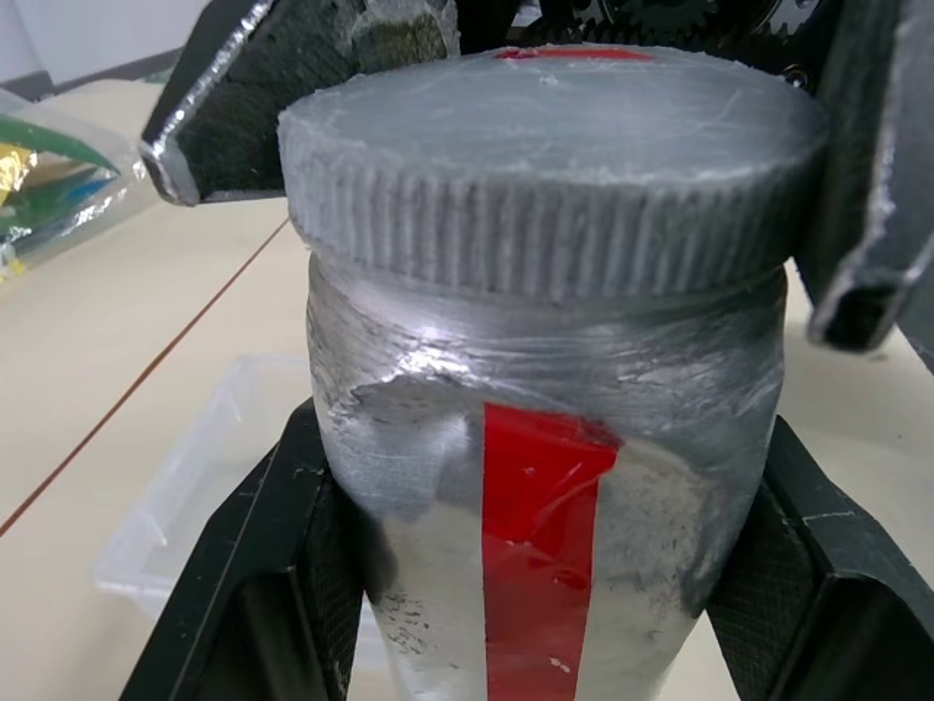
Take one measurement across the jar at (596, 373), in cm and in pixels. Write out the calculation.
Physical size ≈ 4.8 cm
Opposite edges: (313, 373), (781, 373)
Apparent size = 781 - 313 = 468 px
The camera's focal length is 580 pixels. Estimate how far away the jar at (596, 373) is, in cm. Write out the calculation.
Depth = focal length · physical size / apparent size = 580 · 4.8 / 468 = 5.9 cm
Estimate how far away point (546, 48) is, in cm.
6.6
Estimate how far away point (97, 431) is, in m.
0.251
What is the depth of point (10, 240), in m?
0.337
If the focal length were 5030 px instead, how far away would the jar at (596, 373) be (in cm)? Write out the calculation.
Depth = focal length · physical size / apparent size = 5030 · 4.8 / 468 = 51.6 cm
